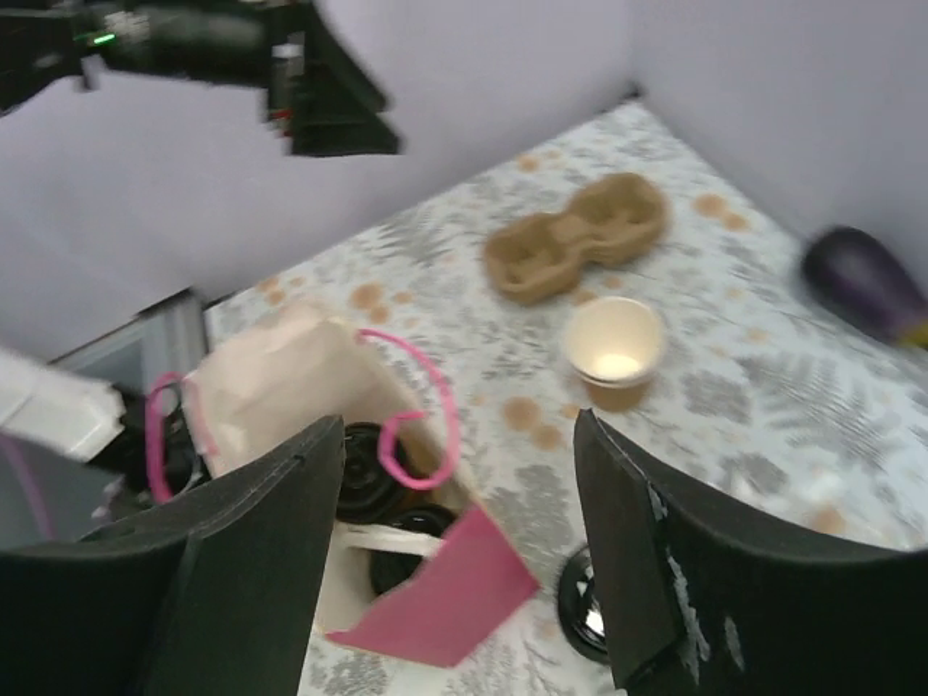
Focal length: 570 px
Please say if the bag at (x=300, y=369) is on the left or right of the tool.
left
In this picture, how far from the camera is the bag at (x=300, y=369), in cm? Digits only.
45.4
